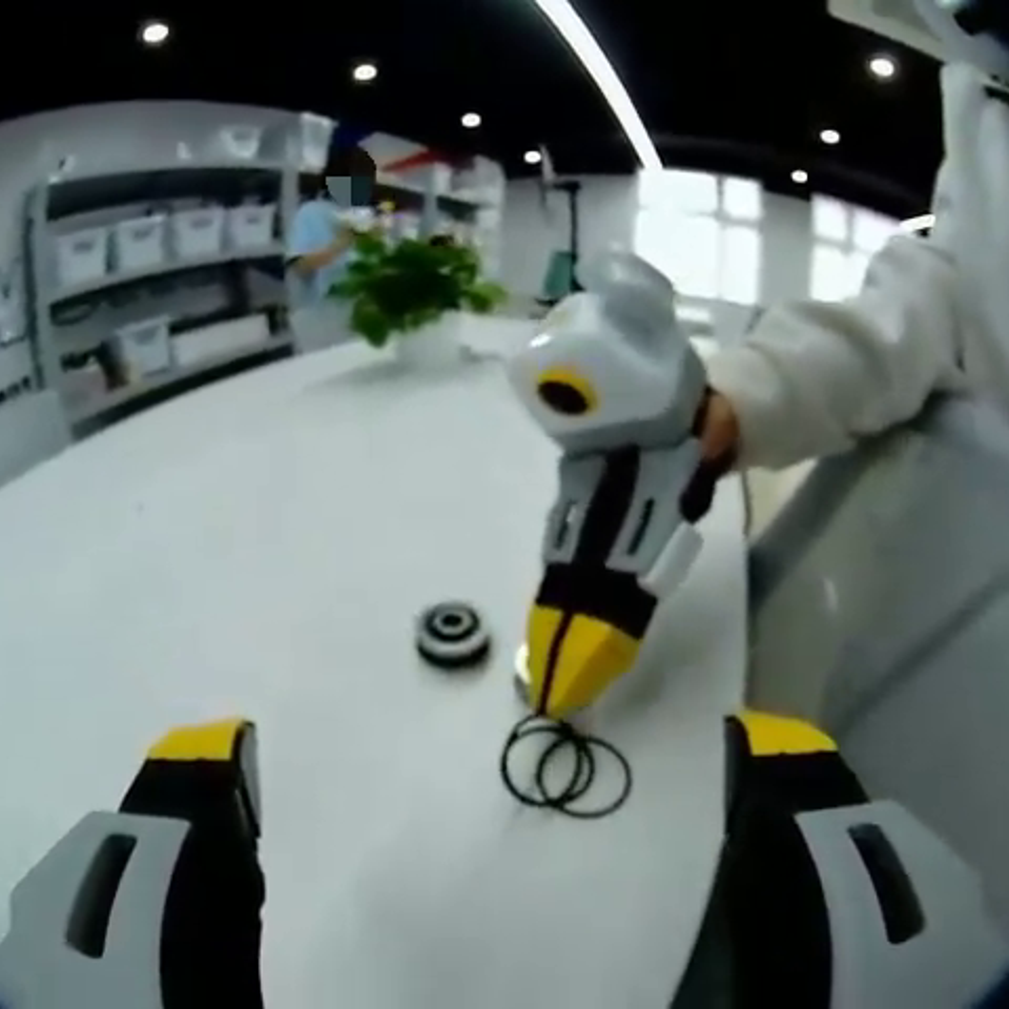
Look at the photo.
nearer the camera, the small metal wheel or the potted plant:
The small metal wheel
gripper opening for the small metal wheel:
3.7 centimetres
